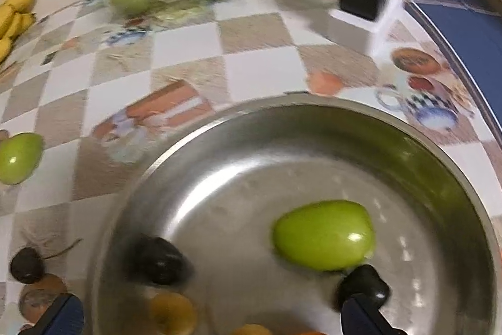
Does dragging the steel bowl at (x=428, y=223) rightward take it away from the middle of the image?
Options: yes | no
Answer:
yes
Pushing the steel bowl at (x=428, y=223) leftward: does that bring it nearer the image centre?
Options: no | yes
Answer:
yes
